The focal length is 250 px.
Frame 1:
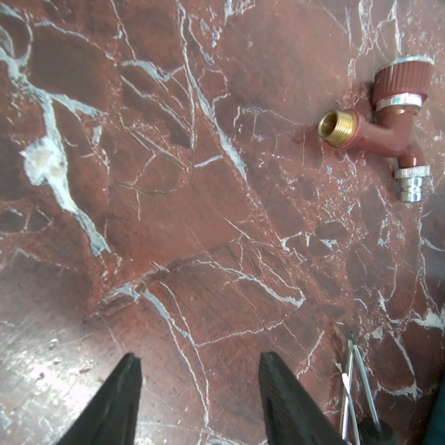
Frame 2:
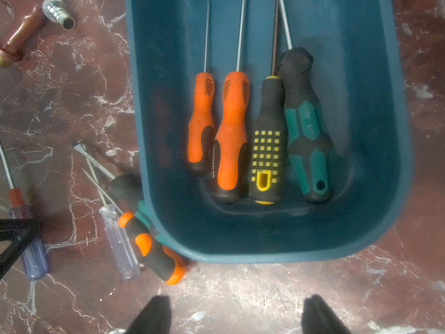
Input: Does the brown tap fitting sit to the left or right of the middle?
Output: Left
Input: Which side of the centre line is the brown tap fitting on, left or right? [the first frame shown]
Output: Right
